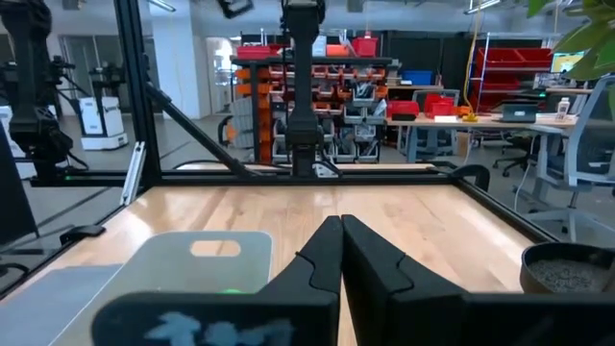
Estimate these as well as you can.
> distance from camera to point x=485, y=80?
372 centimeters, roughly.
> Camera-to-point x=57, y=219 range?
I'd estimate 225 centimeters.
> Compared with point x=360, y=92, is point x=403, y=37 farther from the camera? Write 1 for yes and 0 for no.
1
> Point x=449, y=59 is how far from the camera?
375 centimeters from the camera.
> Depth ordering question: point x=32, y=129 in front of point x=381, y=79 relative to the camera? Write 1 for yes and 0 for no.
1
